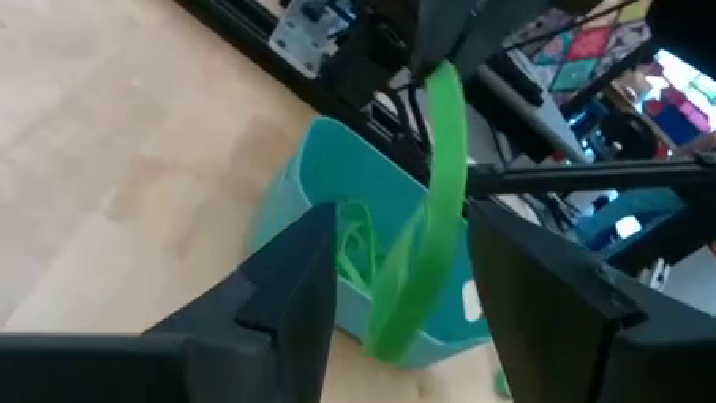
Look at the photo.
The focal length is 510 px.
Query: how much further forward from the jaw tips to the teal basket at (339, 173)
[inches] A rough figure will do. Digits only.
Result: 9
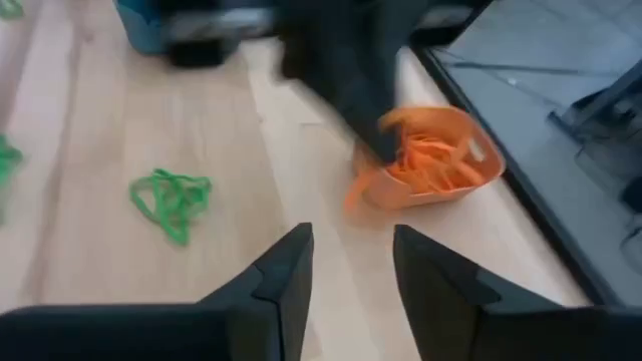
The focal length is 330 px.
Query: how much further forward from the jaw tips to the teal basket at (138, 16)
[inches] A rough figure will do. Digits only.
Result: 12
